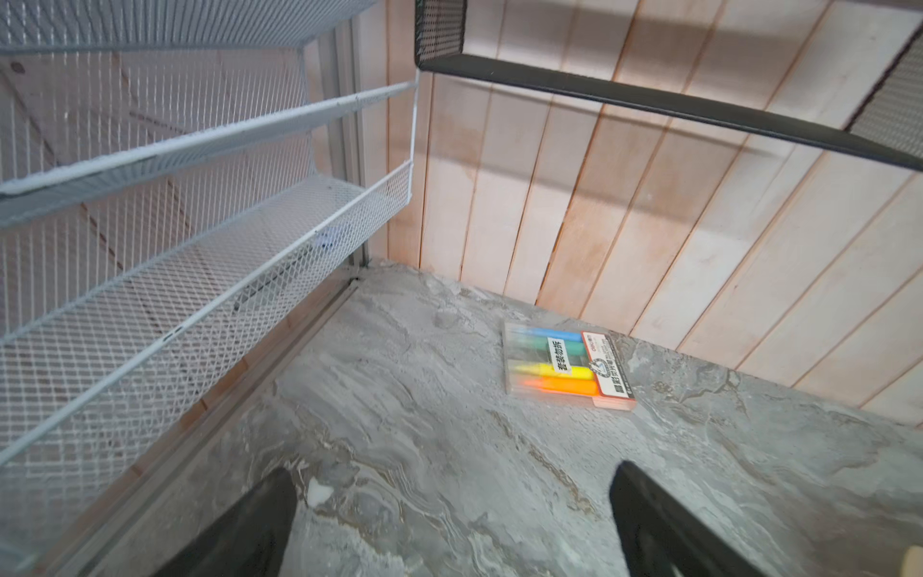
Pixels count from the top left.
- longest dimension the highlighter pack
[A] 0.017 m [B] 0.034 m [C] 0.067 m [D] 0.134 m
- [D] 0.134 m
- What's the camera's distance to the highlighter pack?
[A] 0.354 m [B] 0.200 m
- [A] 0.354 m
